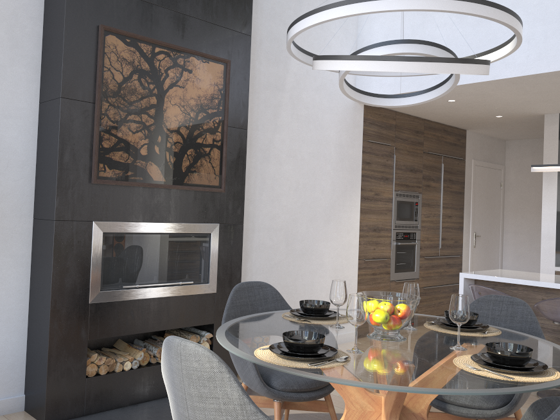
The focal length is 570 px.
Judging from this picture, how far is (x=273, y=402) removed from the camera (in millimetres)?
2880

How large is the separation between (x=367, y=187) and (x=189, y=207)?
2.58 metres

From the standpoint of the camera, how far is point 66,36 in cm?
335

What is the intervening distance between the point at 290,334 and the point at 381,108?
4.43 metres

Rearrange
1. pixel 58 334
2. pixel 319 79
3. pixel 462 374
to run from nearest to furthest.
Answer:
1. pixel 462 374
2. pixel 58 334
3. pixel 319 79

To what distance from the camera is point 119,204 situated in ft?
11.9

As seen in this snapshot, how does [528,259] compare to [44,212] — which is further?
[528,259]

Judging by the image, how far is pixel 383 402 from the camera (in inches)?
97.4

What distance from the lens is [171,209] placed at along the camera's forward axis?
154 inches

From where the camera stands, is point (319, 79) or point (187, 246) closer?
point (187, 246)

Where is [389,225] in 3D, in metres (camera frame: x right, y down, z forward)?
(1.21, 0.17, 6.36)

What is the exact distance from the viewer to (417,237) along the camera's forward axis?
677cm

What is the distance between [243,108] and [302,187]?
4.02 ft

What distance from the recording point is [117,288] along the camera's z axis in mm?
3655

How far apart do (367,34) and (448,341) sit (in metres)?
4.05

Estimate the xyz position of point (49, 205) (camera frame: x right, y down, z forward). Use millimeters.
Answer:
(-1389, -25, 3391)

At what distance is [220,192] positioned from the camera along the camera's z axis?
423cm

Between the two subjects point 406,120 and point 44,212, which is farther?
point 406,120

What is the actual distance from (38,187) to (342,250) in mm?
3165

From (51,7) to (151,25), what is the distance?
0.63m

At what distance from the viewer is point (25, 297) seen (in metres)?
3.54

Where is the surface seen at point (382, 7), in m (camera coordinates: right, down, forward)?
(0.37, -0.74, 2.06)

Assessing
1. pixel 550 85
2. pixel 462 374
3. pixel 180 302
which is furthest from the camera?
pixel 550 85
